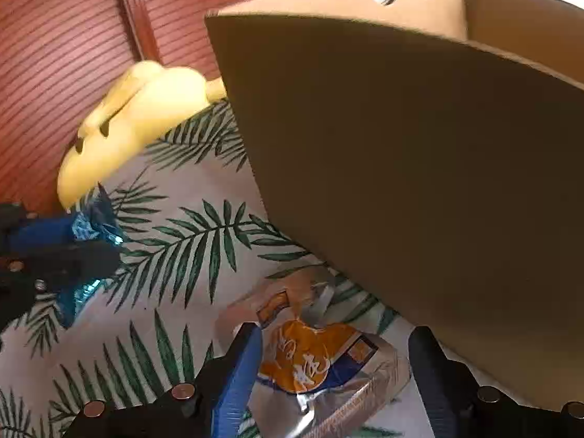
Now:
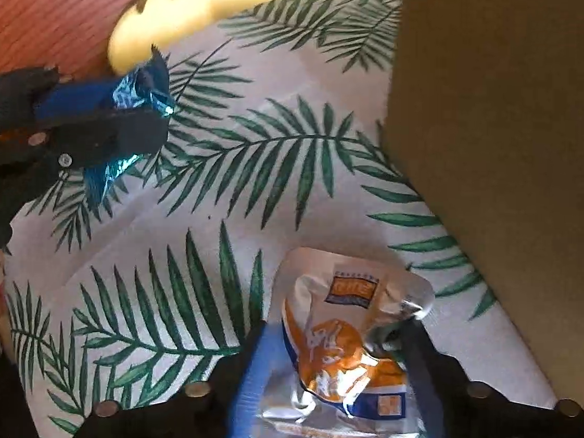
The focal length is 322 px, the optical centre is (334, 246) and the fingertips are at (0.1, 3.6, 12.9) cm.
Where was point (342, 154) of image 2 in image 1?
[240, 235]
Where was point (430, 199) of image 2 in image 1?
[316, 248]
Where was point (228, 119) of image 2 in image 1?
[152, 230]
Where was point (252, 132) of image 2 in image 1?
[170, 236]
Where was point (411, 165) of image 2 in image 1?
[292, 222]
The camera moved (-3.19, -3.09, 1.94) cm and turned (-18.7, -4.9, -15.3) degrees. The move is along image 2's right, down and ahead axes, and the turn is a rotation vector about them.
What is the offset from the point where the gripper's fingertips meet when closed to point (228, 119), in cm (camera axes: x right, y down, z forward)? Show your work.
Same point in image 1: (152, 230)
Lens distortion: large, but it has little effect on this depth
With the camera's turn undone = (152, 230) rotated by (18.7, 4.9, 15.3) degrees = (197, 75)
Disparity in y = 75 - 119 = -44 px
Pixels from centre = 75 - 246 = -171 px
Depth = (focal length * move down - pixels from centre * move ahead) / disparity = (322 * (-3.09) - (-171) * 1.94) / (-44) = (-994.98 - (-331.74)) / (-44) = -663.24 / (-44) = 15.1 cm
Right of the camera ~ -5.5 cm
Down from the camera ~ -6.6 cm
Offset = (right, down, depth) - fingertips = (-5.5, -6.6, 15.1) - (0.1, 3.6, 12.9) = (-5.6, -10.2, 2.2) cm
If I closed now, would that point be between the fingertips? no
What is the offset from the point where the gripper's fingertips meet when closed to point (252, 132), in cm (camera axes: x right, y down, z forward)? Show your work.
Same point in image 1: (170, 236)
Lens distortion: large, but it has little effect on this depth
With the camera's turn undone = (170, 236) rotated by (18.7, 4.9, 15.3) degrees = (214, 87)
Disparity in y = 87 - 132 = -45 px
Pixels from centre = 87 - 246 = -159 px
Depth = (focal length * move down - pixels from centre * move ahead) / disparity = (322 * (-3.09) - (-159) * 1.94) / (-45) = (-994.98 - (-308.46)) / (-45) = -686.52 / (-45) = 15.3 cm
Right of the camera ~ -4.2 cm
Down from the camera ~ -5.8 cm
Offset = (right, down, depth) - fingertips = (-4.2, -5.8, 15.3) - (0.1, 3.6, 12.9) = (-4.3, -9.4, 2.4) cm
If I closed now, would that point be between the fingertips? no
